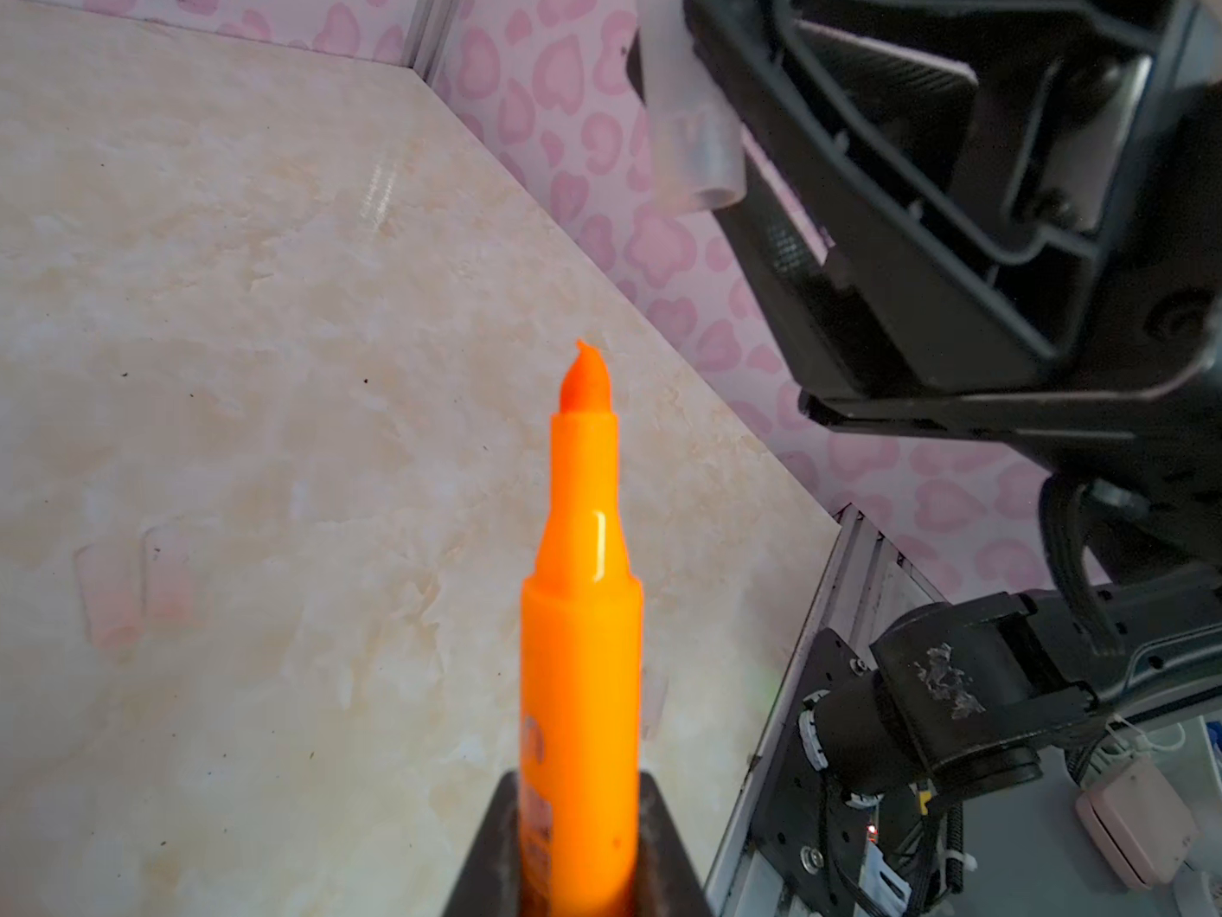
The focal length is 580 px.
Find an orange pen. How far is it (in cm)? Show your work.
Position in the image: (591, 800)
Endpoints: (521, 666), (640, 668)
Size in pixels = √((640 − 521)² + (668 − 666)²) = 119 px
Actual size ≈ 1.4 cm
Depth = focal length × actual size / size in pixels = 580 × 1.4 / 119 = 6.8 cm
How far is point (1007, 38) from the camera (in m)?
0.097
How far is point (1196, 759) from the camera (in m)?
0.586
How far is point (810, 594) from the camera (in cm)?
51.1
